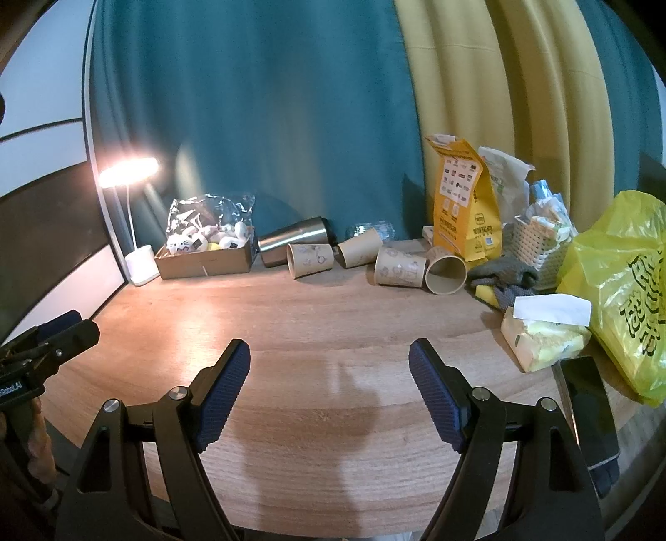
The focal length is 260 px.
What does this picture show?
A black two-jawed gripper reaches over a wooden table with a lit lamp, fallen paper cups, a metal tumbler, bags and other items in front of blue and yellow curtains.
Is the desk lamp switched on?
Yes, it's lit.
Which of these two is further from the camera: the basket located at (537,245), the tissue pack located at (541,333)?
the basket
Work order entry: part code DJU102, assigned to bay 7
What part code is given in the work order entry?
The part code is DJU102.
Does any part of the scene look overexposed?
Yes, the glowing lamp head.
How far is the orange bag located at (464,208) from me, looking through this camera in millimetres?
388 millimetres
